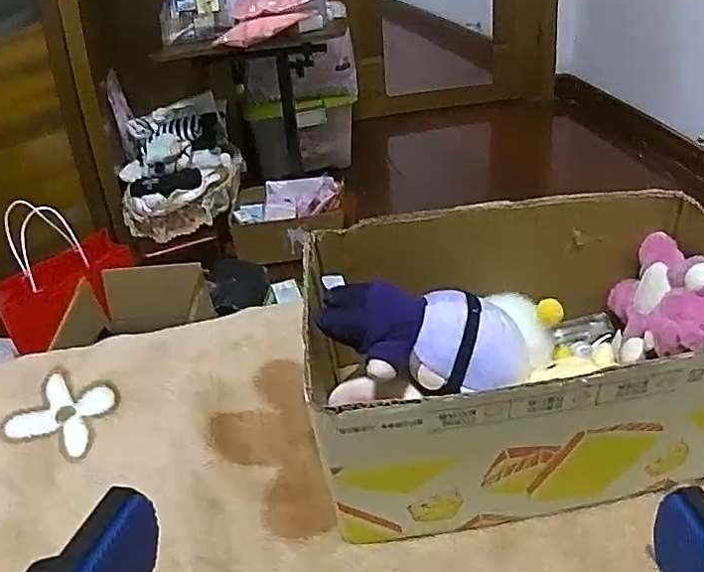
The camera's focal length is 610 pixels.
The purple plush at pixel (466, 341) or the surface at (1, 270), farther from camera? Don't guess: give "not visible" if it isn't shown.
surface at (1, 270)
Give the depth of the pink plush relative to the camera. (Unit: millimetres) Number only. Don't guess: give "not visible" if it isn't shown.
287
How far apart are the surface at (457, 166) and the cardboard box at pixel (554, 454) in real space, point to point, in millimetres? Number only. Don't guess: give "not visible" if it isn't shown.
1551
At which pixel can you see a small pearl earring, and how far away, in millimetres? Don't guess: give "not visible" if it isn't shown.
not visible
